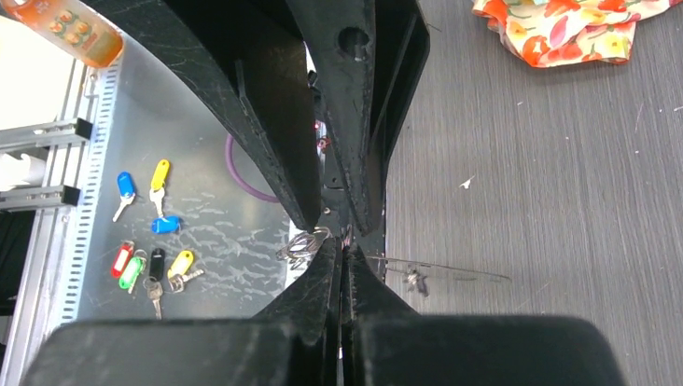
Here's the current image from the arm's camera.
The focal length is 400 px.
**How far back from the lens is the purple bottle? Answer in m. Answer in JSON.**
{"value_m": null}

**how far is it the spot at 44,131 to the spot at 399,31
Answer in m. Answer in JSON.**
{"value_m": 0.762}

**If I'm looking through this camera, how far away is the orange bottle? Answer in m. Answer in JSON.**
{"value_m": 0.597}

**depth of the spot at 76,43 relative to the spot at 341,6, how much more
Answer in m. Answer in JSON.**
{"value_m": 0.550}

